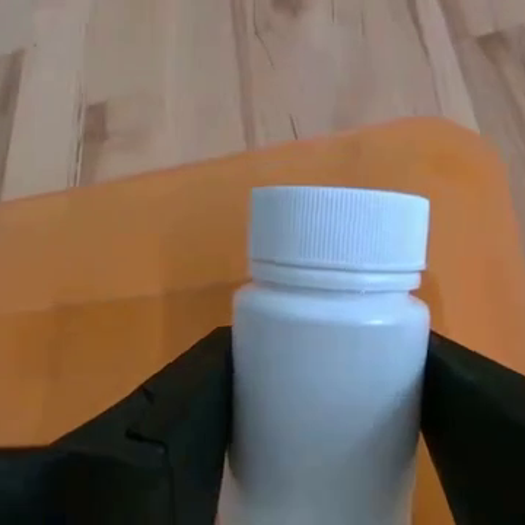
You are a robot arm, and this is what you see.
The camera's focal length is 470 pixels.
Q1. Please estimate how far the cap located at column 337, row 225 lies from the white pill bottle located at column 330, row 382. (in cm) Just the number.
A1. 2.7

